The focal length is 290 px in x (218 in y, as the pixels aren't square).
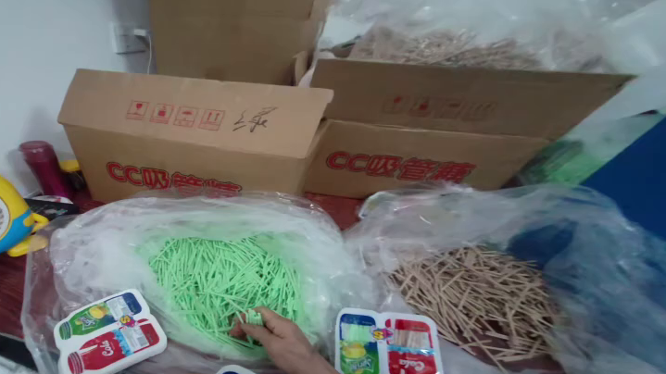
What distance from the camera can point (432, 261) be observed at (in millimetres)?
595

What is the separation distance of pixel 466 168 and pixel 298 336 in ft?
2.149

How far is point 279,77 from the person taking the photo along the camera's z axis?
84.7cm

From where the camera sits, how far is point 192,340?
1.091ft

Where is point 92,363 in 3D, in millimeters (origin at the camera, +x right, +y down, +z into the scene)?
(-286, 297, 252)

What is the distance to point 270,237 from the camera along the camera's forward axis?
51.2cm

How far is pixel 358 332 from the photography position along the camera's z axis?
0.408 m

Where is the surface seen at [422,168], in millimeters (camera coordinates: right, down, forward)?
(186, -48, 824)

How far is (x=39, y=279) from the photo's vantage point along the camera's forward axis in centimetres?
30.6

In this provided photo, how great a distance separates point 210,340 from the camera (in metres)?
0.339

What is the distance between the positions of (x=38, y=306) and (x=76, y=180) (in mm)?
450

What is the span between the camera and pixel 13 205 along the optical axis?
0.344 metres

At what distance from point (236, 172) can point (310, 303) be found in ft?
0.985

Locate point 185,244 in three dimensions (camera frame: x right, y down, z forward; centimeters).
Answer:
(-24.3, 13.0, 45.2)

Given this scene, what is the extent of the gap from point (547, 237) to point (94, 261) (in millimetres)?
778

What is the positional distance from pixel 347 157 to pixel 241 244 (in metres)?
0.407

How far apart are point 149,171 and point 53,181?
0.282m

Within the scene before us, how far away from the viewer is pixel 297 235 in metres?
0.445

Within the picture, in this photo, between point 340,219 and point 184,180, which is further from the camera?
point 340,219

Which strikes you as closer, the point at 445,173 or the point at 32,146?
the point at 32,146
